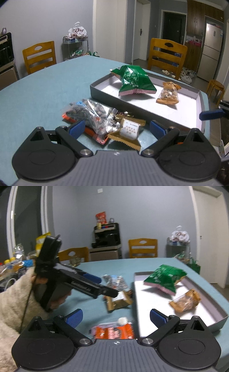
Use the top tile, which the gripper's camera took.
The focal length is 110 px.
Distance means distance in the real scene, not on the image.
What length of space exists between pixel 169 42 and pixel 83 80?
98.9cm

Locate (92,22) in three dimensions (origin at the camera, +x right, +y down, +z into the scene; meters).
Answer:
(-0.382, -1.189, 1.405)

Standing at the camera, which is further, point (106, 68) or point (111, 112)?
point (106, 68)

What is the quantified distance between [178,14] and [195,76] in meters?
2.191

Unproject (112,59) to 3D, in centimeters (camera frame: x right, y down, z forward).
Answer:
(-8.0, -81.8, 234.4)

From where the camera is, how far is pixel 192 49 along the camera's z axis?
7.729 ft

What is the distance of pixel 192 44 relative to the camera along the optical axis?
2.304 metres

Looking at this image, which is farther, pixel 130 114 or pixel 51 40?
pixel 51 40

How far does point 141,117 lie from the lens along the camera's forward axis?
0.220m

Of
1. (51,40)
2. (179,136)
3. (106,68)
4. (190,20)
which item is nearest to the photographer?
(179,136)

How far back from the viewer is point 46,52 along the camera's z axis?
3.514 feet

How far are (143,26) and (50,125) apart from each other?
3452 mm

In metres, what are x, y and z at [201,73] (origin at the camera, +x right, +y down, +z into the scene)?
(2.517, -0.633, 2.312)

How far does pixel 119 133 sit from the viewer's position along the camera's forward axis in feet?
0.568

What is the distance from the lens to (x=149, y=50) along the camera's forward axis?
3138 mm

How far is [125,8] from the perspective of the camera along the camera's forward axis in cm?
168.0

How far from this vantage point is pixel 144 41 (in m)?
2.930

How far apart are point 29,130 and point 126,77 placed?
279mm

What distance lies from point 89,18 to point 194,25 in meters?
2.985

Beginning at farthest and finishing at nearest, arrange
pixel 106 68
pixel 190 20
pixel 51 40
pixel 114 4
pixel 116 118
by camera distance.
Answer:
1. pixel 190 20
2. pixel 114 4
3. pixel 51 40
4. pixel 106 68
5. pixel 116 118

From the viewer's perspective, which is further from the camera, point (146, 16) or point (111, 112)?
point (146, 16)

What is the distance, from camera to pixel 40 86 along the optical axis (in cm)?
34.3

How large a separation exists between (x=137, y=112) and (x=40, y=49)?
1282mm
